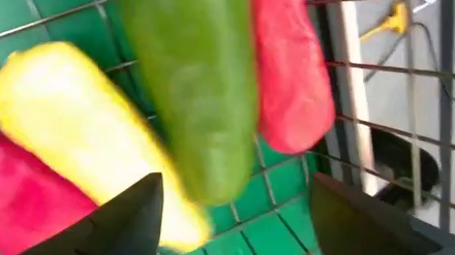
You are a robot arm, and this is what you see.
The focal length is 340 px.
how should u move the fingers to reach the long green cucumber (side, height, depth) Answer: Left 20 millimetres, up 36 millimetres, forward 33 millimetres
